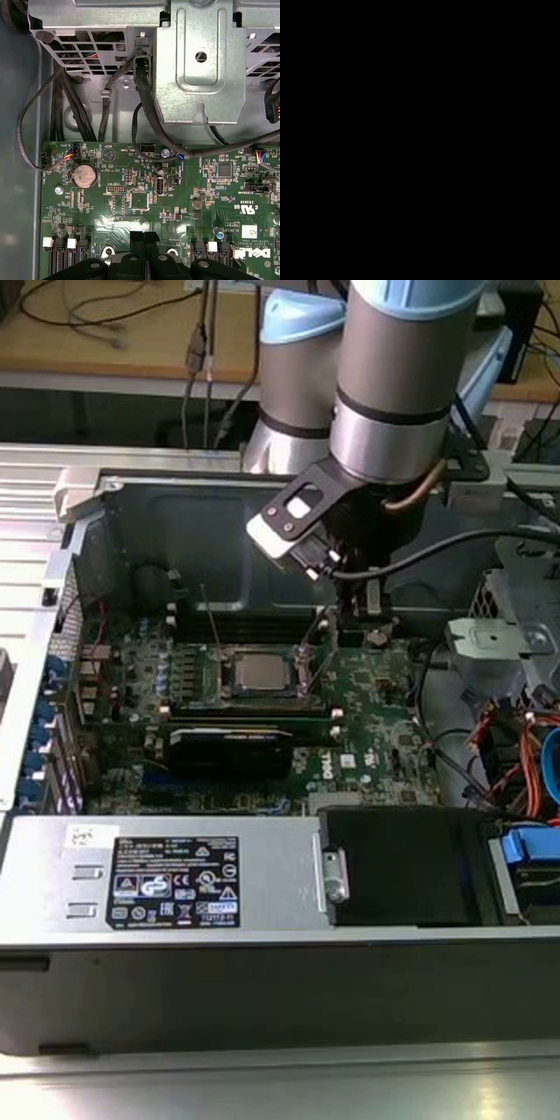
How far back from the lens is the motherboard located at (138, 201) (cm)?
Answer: 20.3 centimetres.
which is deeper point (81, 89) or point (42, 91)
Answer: Point (81, 89).
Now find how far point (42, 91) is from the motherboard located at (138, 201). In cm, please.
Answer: 12.3 centimetres.
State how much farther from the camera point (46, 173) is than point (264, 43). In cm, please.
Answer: 5.4 centimetres.
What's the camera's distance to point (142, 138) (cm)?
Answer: 21.8 centimetres.
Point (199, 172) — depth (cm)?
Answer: 20.6 centimetres.
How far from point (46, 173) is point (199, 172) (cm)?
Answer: 13.6 centimetres.
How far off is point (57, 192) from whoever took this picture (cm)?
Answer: 20.0 centimetres.
